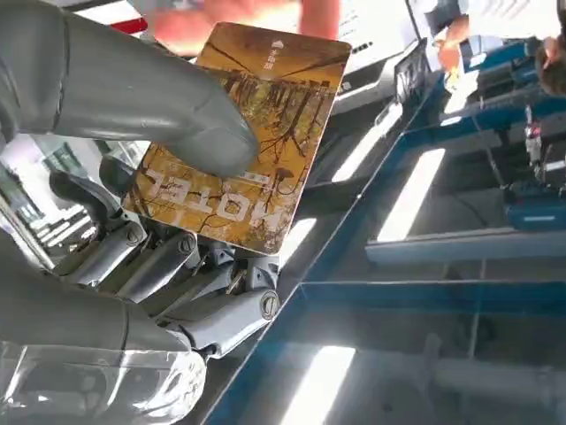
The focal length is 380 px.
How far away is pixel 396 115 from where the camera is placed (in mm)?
4653

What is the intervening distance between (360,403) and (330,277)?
98.3 centimetres

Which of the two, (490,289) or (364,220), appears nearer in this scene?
(490,289)

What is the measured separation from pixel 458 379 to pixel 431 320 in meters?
0.38

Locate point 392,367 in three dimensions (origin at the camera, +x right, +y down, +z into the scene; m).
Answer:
(0.569, 0.820, 2.063)

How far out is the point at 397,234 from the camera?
2.75m

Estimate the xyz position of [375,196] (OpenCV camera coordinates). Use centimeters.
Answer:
(80.1, -14.3, 346.1)

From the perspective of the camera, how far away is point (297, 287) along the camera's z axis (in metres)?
2.54

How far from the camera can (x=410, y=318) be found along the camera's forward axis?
226.7 cm

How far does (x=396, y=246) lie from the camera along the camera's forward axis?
101.99 inches

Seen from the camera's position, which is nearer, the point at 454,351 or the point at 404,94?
the point at 454,351

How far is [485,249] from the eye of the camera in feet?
7.54

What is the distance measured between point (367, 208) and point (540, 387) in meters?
1.83

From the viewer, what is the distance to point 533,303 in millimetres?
1893

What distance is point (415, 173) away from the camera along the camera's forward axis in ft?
11.11

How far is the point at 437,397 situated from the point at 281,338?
0.91 meters

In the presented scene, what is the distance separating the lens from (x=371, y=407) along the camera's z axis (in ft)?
6.28

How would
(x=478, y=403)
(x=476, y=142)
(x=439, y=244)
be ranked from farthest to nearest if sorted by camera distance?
1. (x=476, y=142)
2. (x=439, y=244)
3. (x=478, y=403)

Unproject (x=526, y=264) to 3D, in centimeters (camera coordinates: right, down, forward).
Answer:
(136.8, 29.4, 228.1)

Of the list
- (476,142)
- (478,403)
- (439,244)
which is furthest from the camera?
(476,142)

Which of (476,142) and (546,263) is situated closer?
(546,263)

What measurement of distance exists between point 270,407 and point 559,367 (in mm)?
1379

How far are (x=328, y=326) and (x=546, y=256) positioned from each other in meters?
1.28
